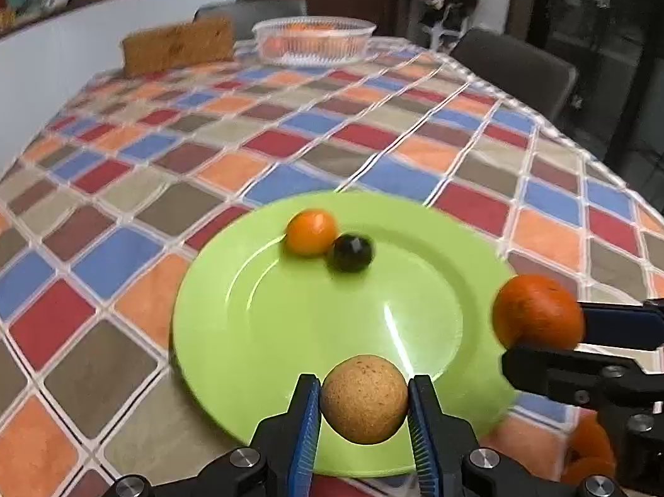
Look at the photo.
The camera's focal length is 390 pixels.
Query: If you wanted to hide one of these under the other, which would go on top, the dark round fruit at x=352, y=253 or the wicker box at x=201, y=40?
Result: the wicker box
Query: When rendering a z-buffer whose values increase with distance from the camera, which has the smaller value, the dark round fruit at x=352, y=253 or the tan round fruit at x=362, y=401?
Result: the tan round fruit
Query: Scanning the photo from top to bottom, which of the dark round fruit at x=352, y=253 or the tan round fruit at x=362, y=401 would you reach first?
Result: the dark round fruit
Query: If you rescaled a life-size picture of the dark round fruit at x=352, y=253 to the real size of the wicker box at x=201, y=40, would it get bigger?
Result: yes
